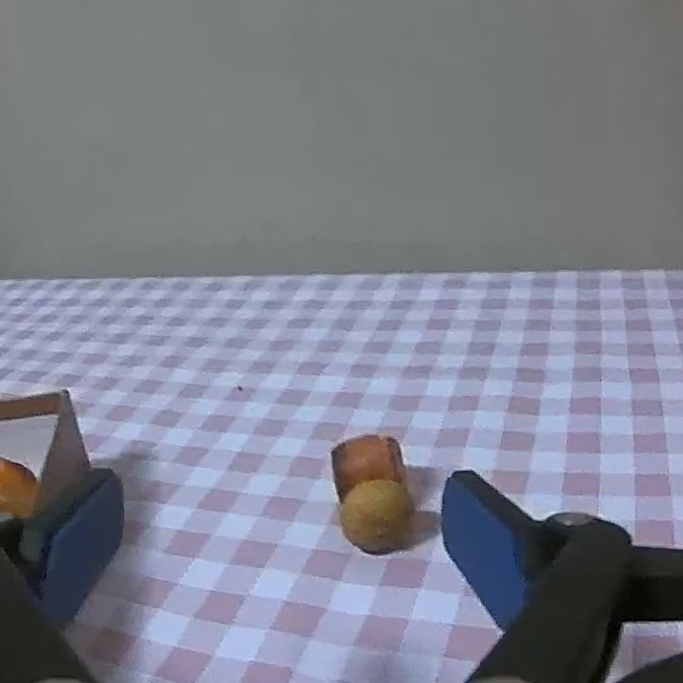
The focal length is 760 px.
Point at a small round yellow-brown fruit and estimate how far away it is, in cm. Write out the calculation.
Location: (378, 511)
Edge pixels: (340, 516), (412, 516)
Apparent size = 412 − 340 = 72 px
Physical size ≈ 2.5 cm
Depth = focal length × physical size / apparent size = 760 × 2.5 / 72 = 26.4 cm
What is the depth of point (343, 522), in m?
0.263
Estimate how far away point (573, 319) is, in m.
0.407
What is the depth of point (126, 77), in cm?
58.6
